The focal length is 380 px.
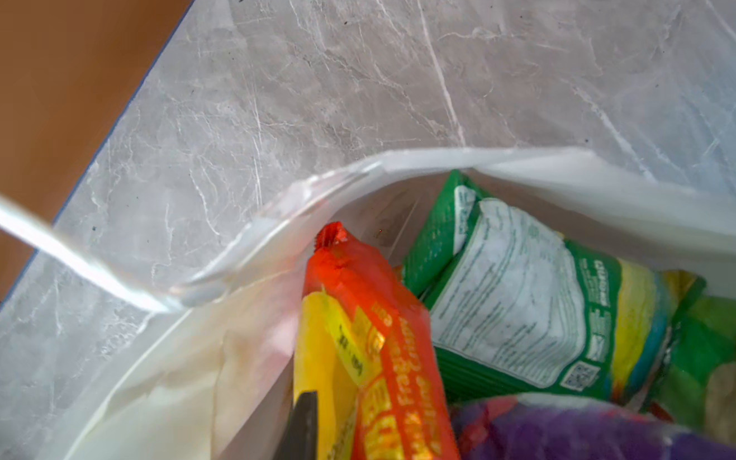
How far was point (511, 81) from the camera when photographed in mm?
361

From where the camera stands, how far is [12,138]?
1.281 ft

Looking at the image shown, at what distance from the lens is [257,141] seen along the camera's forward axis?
0.399m

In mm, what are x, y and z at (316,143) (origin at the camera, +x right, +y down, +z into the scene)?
(-55, -86, 386)

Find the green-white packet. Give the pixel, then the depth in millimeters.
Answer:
[512,306], 136 millimeters

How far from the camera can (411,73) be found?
38.1 centimetres

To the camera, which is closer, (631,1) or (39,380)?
(631,1)

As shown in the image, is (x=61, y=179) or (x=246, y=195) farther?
(x=61, y=179)

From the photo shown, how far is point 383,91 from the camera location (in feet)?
1.257

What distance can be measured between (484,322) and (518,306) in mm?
13

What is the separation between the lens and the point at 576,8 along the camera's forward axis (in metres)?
0.363

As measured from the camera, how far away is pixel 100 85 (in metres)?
0.446

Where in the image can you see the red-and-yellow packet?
(374,353)

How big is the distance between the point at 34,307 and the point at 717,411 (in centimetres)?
56.9

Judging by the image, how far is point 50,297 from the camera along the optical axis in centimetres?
40.9

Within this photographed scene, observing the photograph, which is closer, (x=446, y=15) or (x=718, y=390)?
(x=718, y=390)

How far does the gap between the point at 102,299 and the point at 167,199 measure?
12.2 cm

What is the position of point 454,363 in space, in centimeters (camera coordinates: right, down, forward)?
(3.0, 4.4, 14.4)

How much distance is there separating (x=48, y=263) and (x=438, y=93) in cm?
47.6
